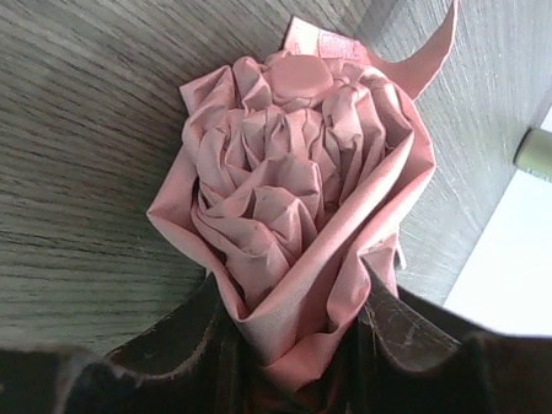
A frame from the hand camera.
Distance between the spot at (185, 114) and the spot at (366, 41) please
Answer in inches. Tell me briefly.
~3.5 in
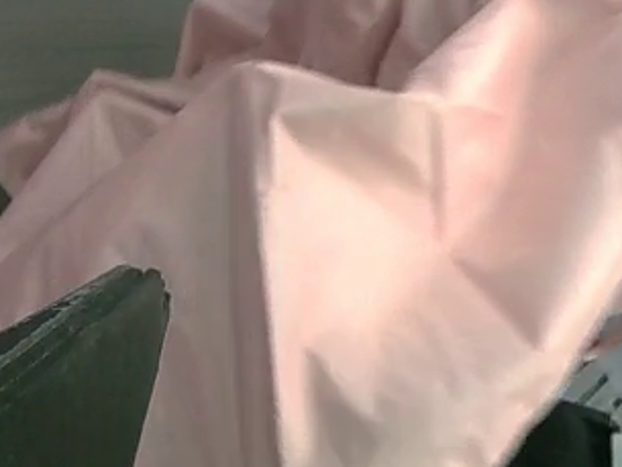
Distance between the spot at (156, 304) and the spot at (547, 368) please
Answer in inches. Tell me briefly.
~3.9 in
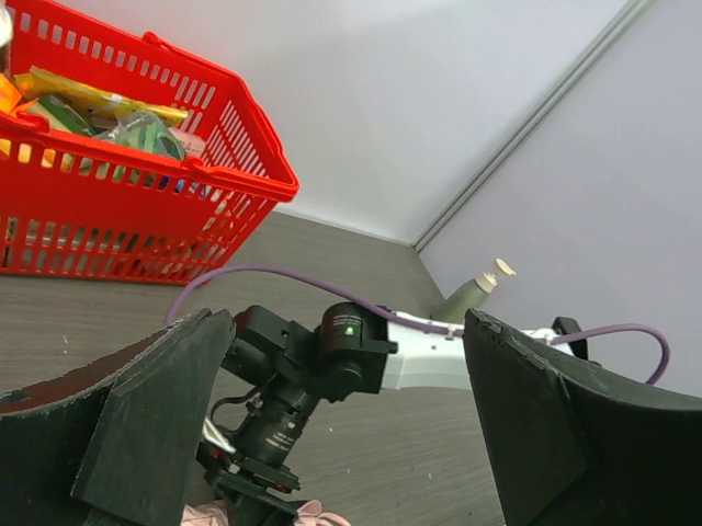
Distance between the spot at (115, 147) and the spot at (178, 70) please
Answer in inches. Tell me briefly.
~12.4 in
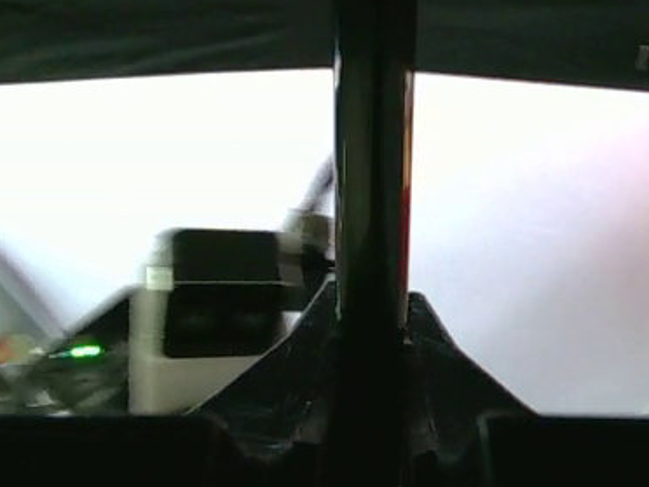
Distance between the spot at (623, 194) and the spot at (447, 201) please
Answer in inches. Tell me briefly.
~8.4 in
